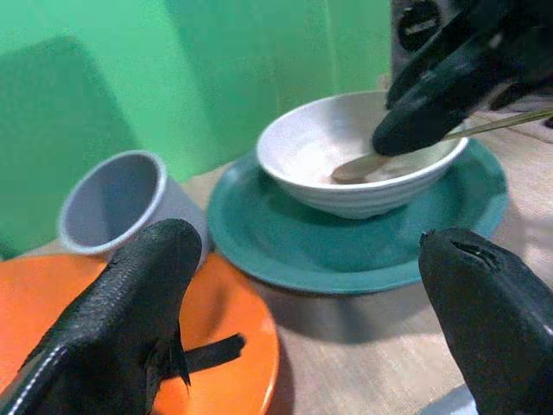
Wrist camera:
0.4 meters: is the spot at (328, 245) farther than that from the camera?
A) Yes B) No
B)
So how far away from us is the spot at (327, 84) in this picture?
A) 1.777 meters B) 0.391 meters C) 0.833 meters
B)
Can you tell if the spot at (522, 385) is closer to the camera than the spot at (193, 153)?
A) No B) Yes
B)
